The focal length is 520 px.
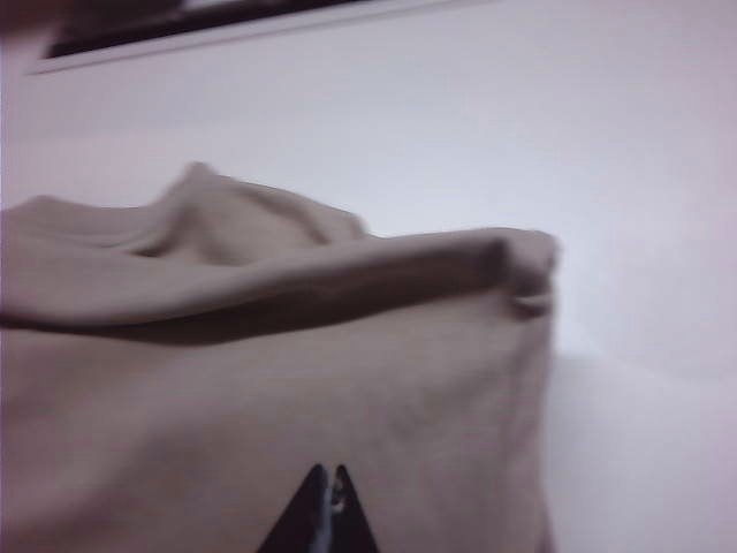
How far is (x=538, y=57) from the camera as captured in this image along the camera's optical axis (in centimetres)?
27.5

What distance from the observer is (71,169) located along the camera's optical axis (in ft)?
1.249

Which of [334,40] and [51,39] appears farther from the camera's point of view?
[51,39]

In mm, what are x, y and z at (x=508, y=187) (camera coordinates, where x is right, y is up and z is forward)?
(64, 42, 251)

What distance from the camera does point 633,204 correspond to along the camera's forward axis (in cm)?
22.9

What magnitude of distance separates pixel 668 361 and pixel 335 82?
235 mm

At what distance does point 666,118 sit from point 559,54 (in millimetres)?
65

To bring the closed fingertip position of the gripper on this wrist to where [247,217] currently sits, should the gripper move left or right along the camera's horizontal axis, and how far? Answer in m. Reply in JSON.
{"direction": "left", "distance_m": 0.061}

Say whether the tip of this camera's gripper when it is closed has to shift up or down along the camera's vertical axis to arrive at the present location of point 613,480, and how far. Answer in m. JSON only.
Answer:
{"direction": "down", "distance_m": 0.038}

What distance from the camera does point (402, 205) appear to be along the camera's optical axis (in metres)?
0.267

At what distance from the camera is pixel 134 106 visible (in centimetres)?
38.7

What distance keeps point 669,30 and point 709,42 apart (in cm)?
1.9

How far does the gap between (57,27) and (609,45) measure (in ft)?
1.566

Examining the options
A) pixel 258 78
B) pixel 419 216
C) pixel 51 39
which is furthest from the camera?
pixel 51 39

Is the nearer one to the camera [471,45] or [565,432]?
[565,432]

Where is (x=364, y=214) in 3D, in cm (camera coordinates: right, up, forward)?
(-0.6, 3.1, 27.4)

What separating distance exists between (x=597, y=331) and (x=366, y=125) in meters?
0.167

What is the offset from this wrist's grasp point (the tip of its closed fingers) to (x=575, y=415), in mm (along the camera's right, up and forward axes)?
(87, -17, 108)

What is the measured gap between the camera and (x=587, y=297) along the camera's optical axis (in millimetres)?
220

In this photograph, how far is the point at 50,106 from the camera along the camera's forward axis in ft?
1.401

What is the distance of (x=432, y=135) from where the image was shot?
27.9cm

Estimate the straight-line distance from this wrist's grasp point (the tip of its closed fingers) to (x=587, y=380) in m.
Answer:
0.145

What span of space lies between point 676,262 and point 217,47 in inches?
12.94

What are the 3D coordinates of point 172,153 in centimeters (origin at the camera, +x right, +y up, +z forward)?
(-13.4, 8.0, 34.8)

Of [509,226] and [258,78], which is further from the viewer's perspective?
[258,78]

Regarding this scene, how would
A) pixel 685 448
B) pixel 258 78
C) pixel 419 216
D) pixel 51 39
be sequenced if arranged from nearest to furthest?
1. pixel 685 448
2. pixel 419 216
3. pixel 258 78
4. pixel 51 39

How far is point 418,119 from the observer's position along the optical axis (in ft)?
0.939
